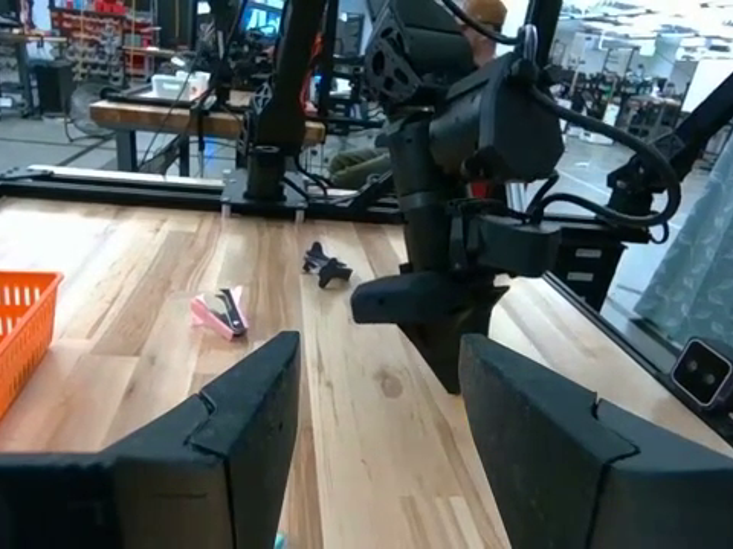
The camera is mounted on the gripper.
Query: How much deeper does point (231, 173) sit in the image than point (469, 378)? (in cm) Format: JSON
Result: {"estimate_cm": 74.0}
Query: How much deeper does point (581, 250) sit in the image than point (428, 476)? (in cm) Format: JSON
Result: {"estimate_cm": 53.0}
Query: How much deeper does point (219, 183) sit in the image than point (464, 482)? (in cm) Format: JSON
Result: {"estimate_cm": 47.6}
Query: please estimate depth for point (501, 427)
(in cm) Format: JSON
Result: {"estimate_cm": 8.6}
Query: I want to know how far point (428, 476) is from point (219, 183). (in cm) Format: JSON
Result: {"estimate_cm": 61.6}
